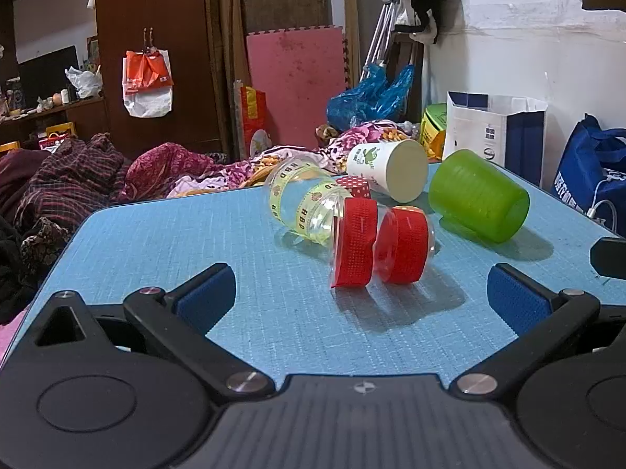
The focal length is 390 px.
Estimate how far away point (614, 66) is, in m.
0.70
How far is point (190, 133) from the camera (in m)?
2.43
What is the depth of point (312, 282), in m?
0.31
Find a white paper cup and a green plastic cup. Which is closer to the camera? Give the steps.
White paper cup: pixel (392, 168), depth ≈ 42.8 cm
Green plastic cup: pixel (478, 197), depth ≈ 35.2 cm
Comparison: 35.2 < 42.8
Answer: green plastic cup
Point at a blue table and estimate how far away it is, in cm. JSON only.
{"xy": [162, 246], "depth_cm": 36.2}
